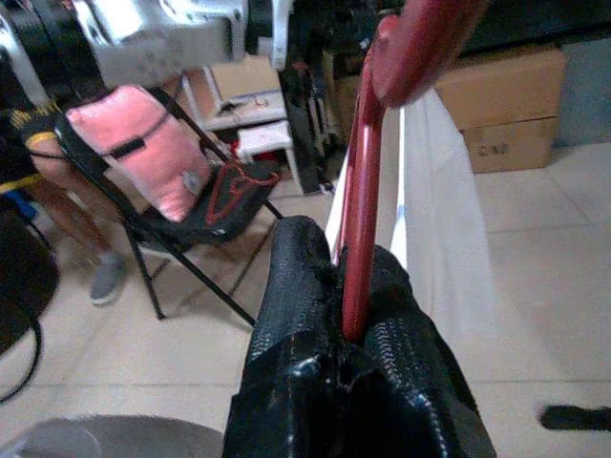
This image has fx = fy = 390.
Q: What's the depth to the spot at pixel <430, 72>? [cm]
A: It's about 5.5 cm away.
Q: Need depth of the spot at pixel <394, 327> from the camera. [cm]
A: 6.1 cm.
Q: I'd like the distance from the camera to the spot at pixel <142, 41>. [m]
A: 0.274 m from the camera.
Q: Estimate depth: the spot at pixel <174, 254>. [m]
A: Its depth is about 1.023 m.
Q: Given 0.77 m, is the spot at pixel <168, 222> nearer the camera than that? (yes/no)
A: no
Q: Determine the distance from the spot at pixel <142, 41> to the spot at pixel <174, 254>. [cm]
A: That's roughly 81.0 cm.
